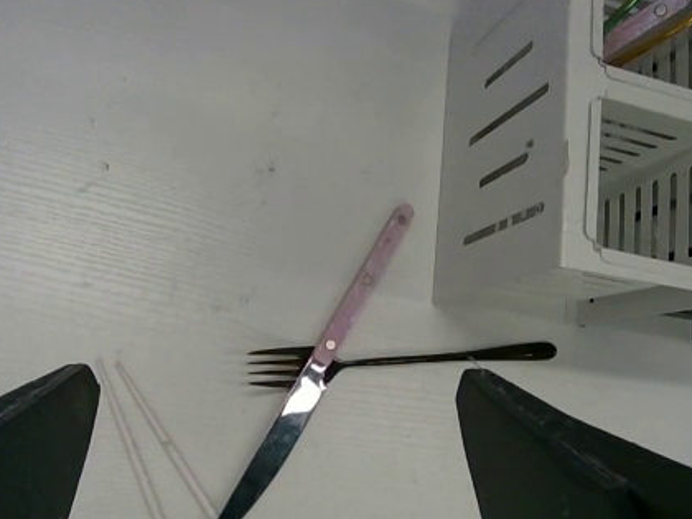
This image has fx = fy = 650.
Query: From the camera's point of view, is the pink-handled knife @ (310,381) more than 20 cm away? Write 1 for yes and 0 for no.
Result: 1
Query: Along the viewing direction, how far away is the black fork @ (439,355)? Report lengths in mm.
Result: That's 404 mm.
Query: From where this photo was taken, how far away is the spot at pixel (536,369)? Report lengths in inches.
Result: Around 16.8 in.
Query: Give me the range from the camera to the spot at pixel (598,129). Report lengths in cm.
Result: 31.2 cm or so.
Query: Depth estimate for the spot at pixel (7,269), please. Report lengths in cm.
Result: It's about 33.1 cm away.
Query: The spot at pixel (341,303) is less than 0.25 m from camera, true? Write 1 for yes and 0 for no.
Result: 0
